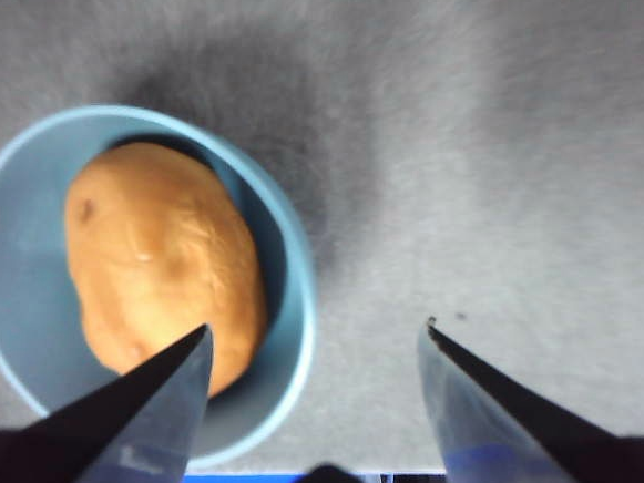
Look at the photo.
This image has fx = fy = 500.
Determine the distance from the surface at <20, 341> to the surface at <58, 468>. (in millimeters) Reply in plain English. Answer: Taking depth into account, the surface at <20, 341> and the surface at <58, 468> are 136 mm apart.
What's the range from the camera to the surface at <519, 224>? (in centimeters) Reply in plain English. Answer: In camera coordinates, the surface at <519, 224> has a depth of 18.9 cm.
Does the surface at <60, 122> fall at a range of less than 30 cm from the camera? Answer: Yes
